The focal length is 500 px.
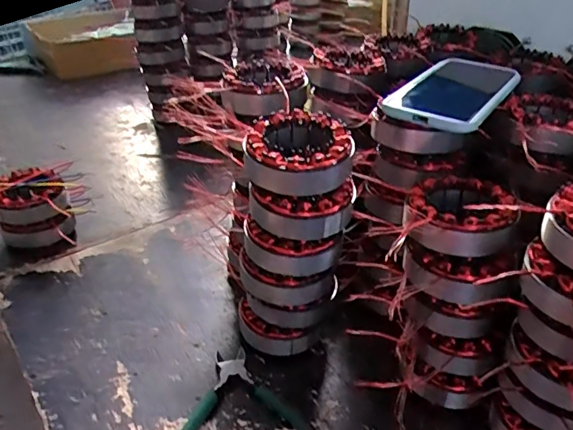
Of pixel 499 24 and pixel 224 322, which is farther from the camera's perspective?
pixel 499 24

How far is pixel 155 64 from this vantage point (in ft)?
3.324

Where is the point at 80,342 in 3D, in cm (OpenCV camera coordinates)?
(-21.2, 13.1, 51.5)

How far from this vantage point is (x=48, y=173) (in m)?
0.653

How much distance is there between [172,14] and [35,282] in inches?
23.47

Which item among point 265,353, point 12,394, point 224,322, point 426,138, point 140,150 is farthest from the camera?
point 12,394

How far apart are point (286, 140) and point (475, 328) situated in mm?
225

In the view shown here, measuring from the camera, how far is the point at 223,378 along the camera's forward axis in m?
0.471

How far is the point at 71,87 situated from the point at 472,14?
977 millimetres

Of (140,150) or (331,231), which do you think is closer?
(331,231)

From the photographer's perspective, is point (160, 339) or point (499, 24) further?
point (499, 24)

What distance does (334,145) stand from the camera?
0.387 metres

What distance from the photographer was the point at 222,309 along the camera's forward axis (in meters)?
0.568

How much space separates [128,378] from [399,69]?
0.445 m

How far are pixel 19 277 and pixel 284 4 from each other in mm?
1002

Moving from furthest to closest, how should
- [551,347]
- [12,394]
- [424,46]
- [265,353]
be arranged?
[12,394] → [424,46] → [265,353] → [551,347]

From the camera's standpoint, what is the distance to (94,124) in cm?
105.7

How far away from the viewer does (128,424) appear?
1.431ft

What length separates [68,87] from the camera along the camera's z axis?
128.7 centimetres

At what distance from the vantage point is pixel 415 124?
0.436 metres

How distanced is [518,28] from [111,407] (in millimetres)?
648

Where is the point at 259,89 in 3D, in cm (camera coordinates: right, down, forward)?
(-2.6, -12.2, 48.8)

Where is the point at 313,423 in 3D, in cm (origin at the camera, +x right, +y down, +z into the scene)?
(2.4, 18.4, 44.2)
